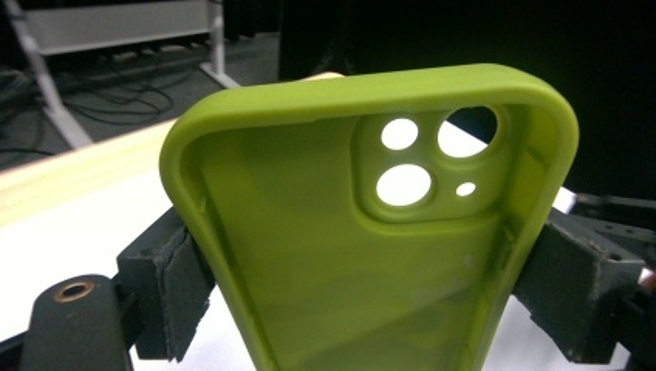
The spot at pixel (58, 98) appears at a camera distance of 1309 mm.
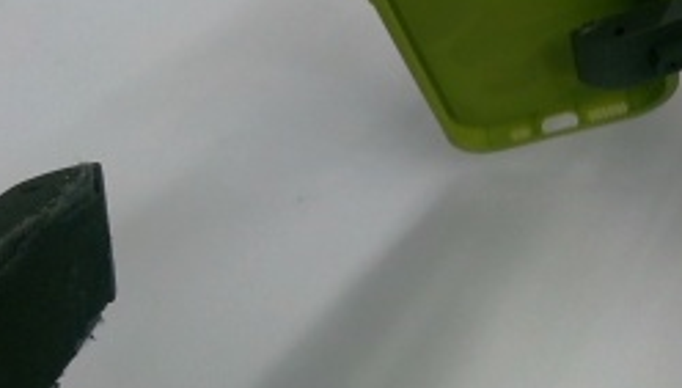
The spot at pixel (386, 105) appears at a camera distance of 260 mm.
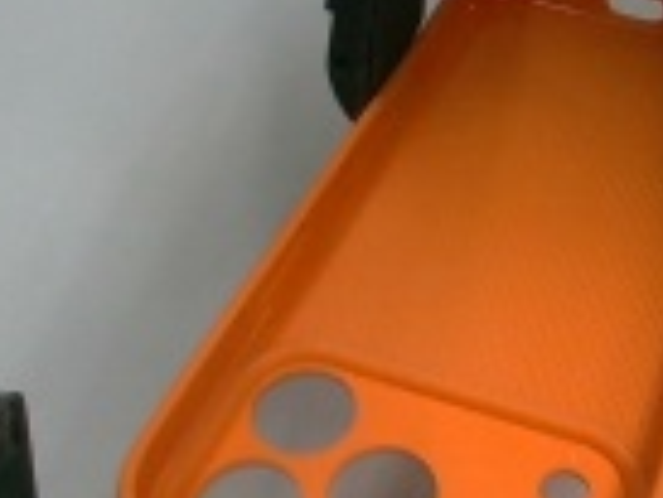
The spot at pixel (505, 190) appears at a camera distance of 200 mm.
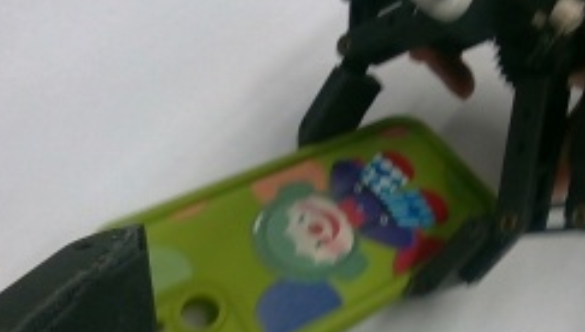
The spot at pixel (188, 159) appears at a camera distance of 243 mm.
